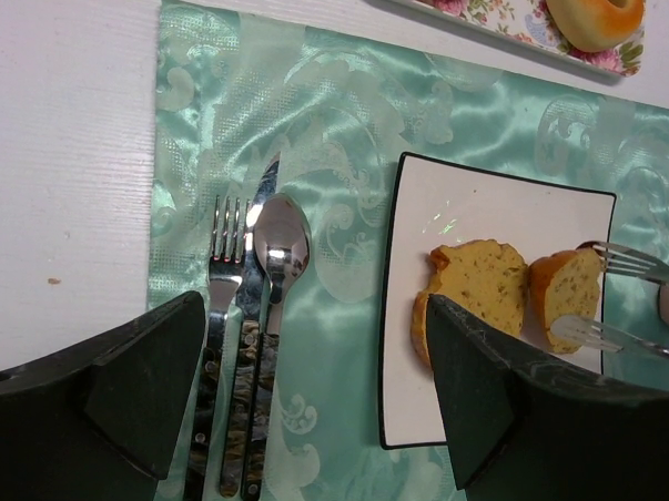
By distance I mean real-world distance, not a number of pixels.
- Work out how far the spot at <571, 264> is from the spot at <347, 379>.
- 7.1 inches
- camera to the spot at <347, 379> distance pls
- 12.5 inches
- Quick one: depth of the spot at <525, 323>?
- 13.6 inches
- Which of these is closer to the viewer: the spot at <571, 264> or the spot at <74, 497>?
- The spot at <74, 497>
